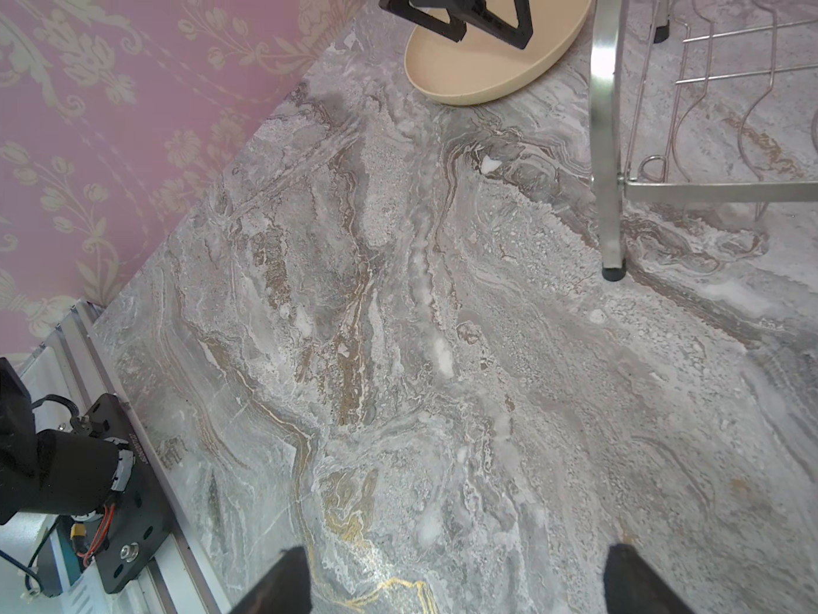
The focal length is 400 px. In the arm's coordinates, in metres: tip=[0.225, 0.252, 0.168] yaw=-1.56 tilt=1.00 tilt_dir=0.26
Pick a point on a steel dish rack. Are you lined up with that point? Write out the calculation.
Steel dish rack: at (688, 25)
Spot straight below the gripper: (549, 566)
Offset right in the picture ≈ 0.168 m
Offset up in the picture ≈ 0.388 m
Picture right, in the arm's axes = (cos(yaw), sin(yaw)) = (cos(-1.56), sin(-1.56)) = (0.011, -1.000)
Picture up, in the arm's axes = (-sin(yaw), cos(yaw)) = (1.000, 0.011)
Move = offset right · picture right + offset up · picture up = 0.168 · (0.011, -1.000) + 0.388 · (1.000, 0.011) = (0.390, -0.164) m
Target = tip + move = (0.225, 0.252) + (0.390, -0.164) = (0.615, 0.088) m
Distance to move = √(0.390² + (-0.164)²) = 0.423 m
Lined up (within 0.02 m)? 0.423 ≥ 0.02, so no
